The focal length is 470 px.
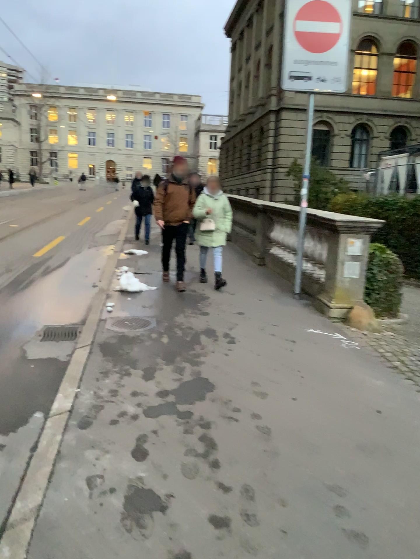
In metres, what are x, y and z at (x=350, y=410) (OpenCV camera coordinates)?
(0.91, 0.89, 3.01)

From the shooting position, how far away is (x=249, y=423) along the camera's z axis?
2811mm

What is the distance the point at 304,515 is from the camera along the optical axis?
2068 mm

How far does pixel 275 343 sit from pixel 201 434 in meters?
1.65

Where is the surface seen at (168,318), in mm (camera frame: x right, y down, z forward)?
(-414, 463, 4734)

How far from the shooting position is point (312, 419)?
9.47 feet

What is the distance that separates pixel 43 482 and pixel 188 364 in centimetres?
156

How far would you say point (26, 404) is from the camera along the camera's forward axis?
10.3 ft

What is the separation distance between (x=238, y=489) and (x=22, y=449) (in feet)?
4.09

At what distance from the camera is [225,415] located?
114 inches

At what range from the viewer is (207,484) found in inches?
88.7

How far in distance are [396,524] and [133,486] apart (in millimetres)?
1191

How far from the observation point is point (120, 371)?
3.51m

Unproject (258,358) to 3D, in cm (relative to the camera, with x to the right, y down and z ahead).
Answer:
(40, 70, 382)

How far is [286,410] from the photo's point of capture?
298 cm

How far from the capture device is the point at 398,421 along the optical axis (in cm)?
291

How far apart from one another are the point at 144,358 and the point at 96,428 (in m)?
1.06
